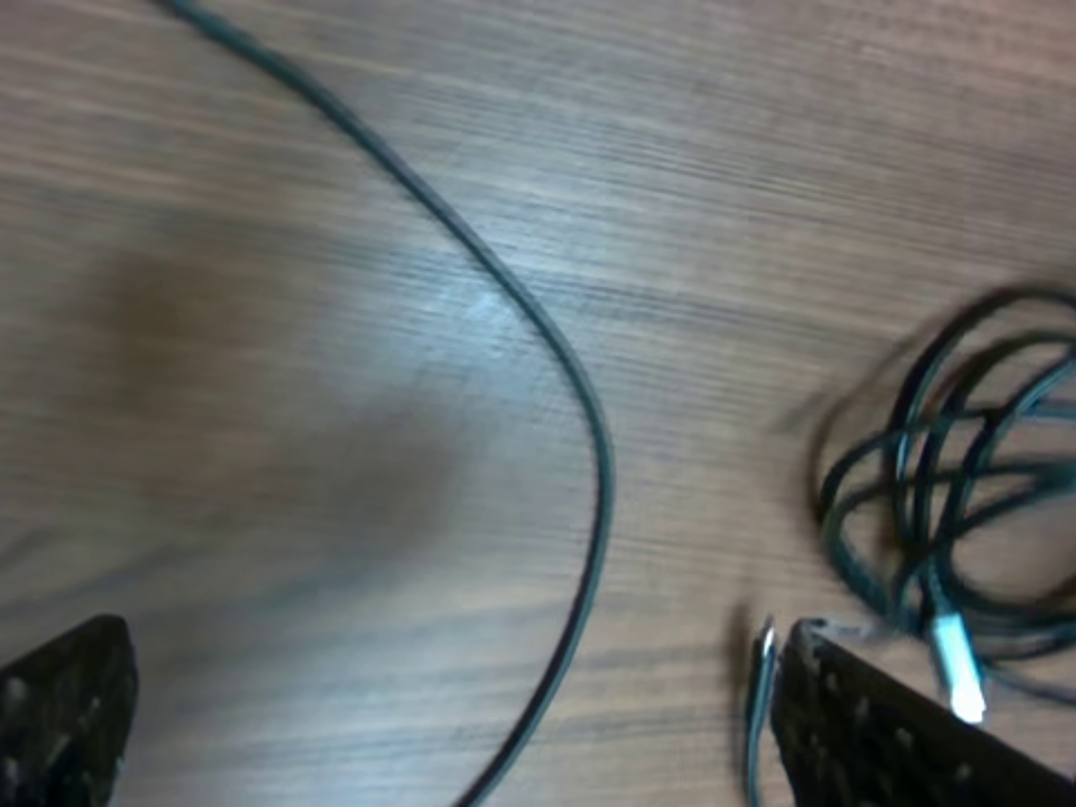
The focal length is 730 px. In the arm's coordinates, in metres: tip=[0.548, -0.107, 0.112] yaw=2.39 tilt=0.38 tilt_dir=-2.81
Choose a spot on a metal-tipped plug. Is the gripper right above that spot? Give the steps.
Metal-tipped plug: pixel (951, 648)
Going straight down, the gripper lands at: (388, 474)
Gap right in the image ~ 0.167 m
Gap up in the image ~ -0.053 m
Image right, in the arm's axes = (cos(yaw), sin(yaw)) = (cos(2.39), sin(2.39)) = (-0.731, 0.683)
Image up, in the arm's axes = (-sin(yaw), cos(yaw)) = (-0.683, -0.731)
Move = gap right * image right + gap up * image up = 0.167 * (-0.731, 0.683) + (-0.053) * (-0.683, -0.731) = (-0.086, 0.153) m
Goal = tip + move = (0.548, -0.107) + (-0.086, 0.153) = (0.462, 0.046) m
Length of the move = sqrt((-0.086)**2 + 0.153**2) = 0.176 m
Lined up (within 0.02 m)? 0.176 >= 0.02, so no
